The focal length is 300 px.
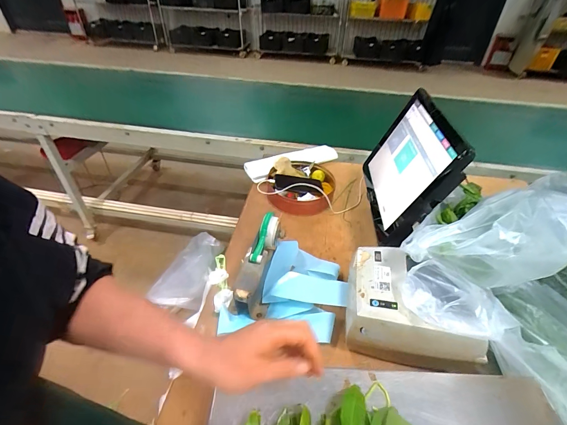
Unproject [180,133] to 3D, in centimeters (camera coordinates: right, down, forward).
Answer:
(-38.0, -29.0, 109.7)

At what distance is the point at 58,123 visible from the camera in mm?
1092

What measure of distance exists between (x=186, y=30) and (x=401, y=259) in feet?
4.914

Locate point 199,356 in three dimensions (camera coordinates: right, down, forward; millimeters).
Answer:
(-91, 155, 322)

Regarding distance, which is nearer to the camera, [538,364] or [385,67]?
[538,364]

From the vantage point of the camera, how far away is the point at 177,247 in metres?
1.681

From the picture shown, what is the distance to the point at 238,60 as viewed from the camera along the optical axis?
5.783 feet

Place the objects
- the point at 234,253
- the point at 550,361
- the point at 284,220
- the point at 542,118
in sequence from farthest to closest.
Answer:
1. the point at 542,118
2. the point at 284,220
3. the point at 234,253
4. the point at 550,361

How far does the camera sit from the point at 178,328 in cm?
34.5

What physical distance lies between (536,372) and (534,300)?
135 mm

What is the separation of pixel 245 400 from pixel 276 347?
148 millimetres

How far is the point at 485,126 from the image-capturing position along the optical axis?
1419 mm

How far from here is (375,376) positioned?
0.454m

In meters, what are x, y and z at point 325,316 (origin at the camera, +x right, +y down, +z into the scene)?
(0.088, 0.222, 0.634)

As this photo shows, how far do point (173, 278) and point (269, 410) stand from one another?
3.957 ft

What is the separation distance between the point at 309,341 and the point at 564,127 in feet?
5.491

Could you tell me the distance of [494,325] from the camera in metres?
0.455

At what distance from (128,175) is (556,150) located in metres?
2.232

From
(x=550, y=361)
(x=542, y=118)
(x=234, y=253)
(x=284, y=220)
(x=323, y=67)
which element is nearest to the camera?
(x=550, y=361)

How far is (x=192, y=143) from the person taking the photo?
3.681ft

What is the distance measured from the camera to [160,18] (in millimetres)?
1305

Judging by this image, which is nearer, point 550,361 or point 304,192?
point 550,361

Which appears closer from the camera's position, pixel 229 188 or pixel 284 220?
pixel 284 220
